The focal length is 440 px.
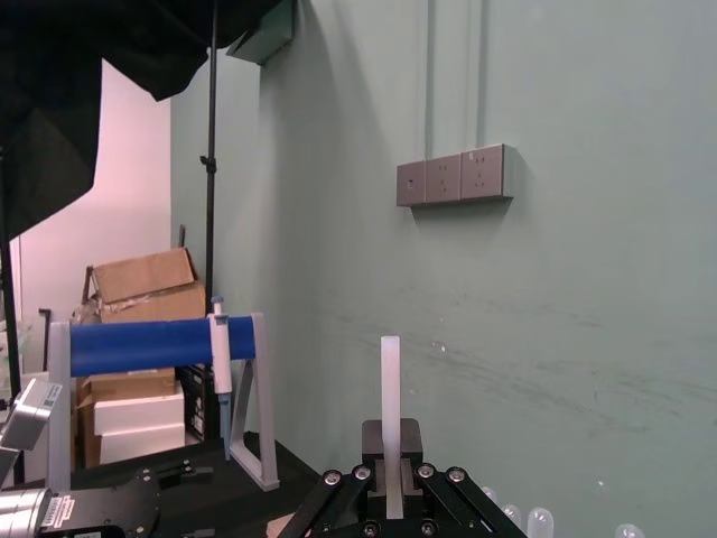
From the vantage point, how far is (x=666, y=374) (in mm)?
573

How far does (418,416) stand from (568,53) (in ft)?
2.373

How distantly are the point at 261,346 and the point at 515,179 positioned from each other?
1.668 ft

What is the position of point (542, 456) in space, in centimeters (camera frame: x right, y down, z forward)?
(29.3, 29.5, 71.5)

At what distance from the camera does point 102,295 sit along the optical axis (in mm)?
1640

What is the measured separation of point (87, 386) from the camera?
162.8 centimetres

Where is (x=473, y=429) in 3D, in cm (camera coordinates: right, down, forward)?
(20.7, 28.9, 82.7)

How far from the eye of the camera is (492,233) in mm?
783

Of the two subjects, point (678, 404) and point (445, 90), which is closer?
point (678, 404)

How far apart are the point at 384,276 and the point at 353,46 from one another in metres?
0.582

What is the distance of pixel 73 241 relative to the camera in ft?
7.384

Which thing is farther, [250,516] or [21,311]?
[21,311]

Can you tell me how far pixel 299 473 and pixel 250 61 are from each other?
1.327m

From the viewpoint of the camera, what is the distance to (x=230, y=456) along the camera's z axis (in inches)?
29.16

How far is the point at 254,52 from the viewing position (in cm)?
142.1

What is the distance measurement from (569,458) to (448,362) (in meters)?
0.270

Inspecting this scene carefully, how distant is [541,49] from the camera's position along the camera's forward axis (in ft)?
2.297

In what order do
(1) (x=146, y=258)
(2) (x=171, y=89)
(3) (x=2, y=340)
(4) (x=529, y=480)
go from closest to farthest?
1. (4) (x=529, y=480)
2. (2) (x=171, y=89)
3. (3) (x=2, y=340)
4. (1) (x=146, y=258)

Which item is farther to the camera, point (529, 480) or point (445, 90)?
point (445, 90)

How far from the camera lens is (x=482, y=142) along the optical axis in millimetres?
796

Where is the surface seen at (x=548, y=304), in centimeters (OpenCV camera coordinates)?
(29.6, 4.5, 70.3)

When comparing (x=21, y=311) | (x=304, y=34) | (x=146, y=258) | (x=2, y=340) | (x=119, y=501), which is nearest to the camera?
(x=119, y=501)

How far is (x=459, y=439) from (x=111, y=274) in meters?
1.440
